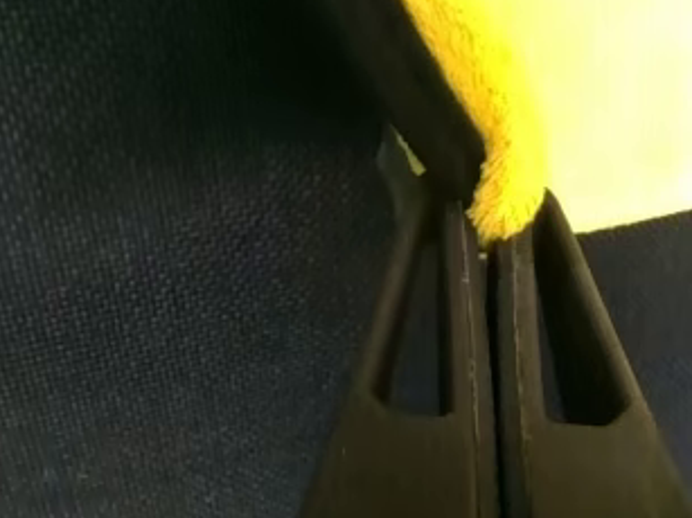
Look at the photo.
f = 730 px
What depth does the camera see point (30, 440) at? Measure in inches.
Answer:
5.1 in
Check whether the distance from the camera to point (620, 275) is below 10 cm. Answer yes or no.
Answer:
no
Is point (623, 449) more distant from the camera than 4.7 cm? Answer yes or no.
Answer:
yes
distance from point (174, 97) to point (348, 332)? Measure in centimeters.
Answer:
5.7 cm
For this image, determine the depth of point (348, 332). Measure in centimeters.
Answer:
14.7 cm
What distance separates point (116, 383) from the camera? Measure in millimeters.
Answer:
133 mm
